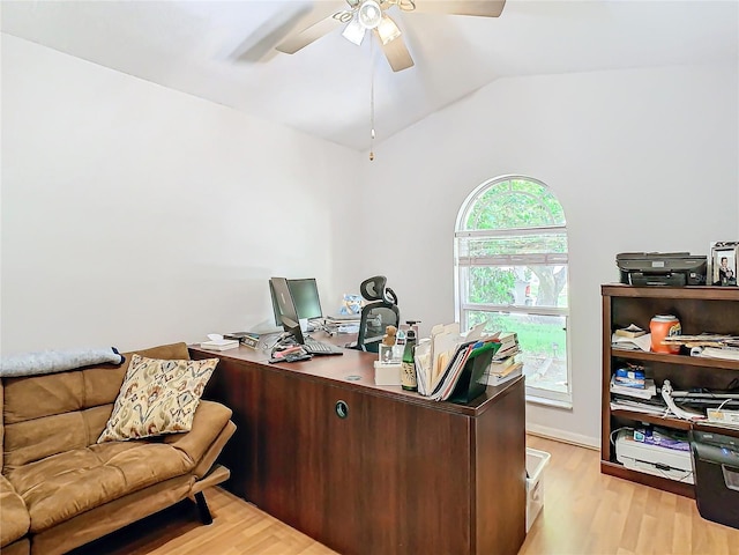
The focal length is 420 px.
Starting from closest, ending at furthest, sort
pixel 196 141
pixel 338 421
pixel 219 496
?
pixel 338 421
pixel 219 496
pixel 196 141

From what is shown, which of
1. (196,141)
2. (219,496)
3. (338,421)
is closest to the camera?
(338,421)

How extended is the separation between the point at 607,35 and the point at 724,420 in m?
2.35

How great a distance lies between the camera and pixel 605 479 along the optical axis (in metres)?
2.62

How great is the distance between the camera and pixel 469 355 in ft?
5.05

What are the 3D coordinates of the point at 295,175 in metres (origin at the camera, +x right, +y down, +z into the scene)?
(-0.65, -0.90, 3.65)

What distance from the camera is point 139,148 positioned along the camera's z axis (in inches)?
104

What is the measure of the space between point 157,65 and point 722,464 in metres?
3.89

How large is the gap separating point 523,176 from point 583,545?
2.53 meters

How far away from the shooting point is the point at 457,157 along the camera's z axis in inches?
146

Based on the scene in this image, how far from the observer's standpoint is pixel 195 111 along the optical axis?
115 inches

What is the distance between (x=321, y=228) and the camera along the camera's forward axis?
3912 mm

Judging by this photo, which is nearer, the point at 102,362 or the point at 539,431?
the point at 102,362

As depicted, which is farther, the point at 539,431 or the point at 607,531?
the point at 539,431

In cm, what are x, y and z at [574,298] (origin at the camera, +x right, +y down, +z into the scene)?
(155, 16, 315)

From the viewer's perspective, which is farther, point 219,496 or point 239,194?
point 239,194

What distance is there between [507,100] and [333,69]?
1.45 metres

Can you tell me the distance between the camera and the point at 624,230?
294 cm

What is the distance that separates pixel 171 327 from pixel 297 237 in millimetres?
1315

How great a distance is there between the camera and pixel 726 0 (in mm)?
2043

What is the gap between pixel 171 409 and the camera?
2.15 m

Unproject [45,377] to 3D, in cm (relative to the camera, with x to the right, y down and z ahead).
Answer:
(-163, 50, 210)

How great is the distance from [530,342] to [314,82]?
8.81 feet
